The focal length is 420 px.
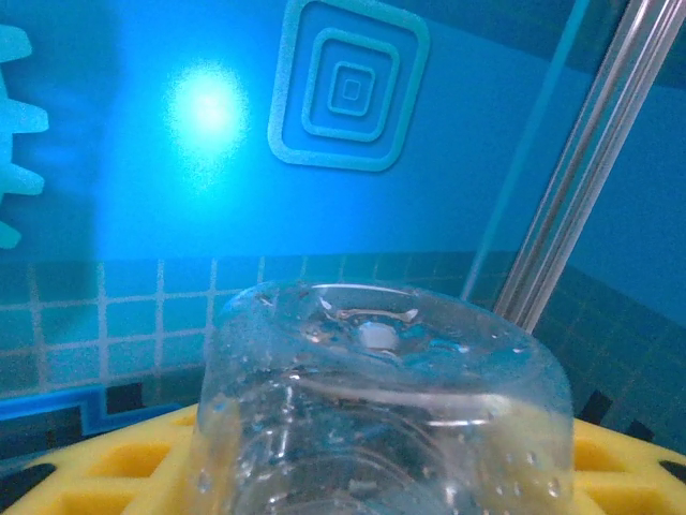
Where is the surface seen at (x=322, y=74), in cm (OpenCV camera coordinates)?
(-1.5, -12.7, 28.4)

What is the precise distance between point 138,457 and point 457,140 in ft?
1.15

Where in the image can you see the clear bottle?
(381, 420)

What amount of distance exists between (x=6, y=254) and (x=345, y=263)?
238mm

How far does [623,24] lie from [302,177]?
33.2 cm

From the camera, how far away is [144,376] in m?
0.33

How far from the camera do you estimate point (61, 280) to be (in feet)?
0.88

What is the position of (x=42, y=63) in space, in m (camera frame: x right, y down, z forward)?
(-0.156, -0.102, 0.215)

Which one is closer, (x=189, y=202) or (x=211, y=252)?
(x=189, y=202)

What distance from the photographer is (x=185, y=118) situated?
0.847ft

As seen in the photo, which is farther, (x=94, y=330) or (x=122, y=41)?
(x=94, y=330)

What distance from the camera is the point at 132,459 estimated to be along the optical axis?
7.1cm

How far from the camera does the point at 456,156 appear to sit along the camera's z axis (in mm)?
372

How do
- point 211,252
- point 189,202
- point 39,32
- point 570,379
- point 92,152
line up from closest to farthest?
point 39,32 < point 92,152 < point 189,202 < point 211,252 < point 570,379

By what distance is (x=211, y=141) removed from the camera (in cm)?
27.2

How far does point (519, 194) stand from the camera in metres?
0.44

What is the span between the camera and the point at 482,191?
0.41m

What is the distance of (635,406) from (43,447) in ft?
1.74
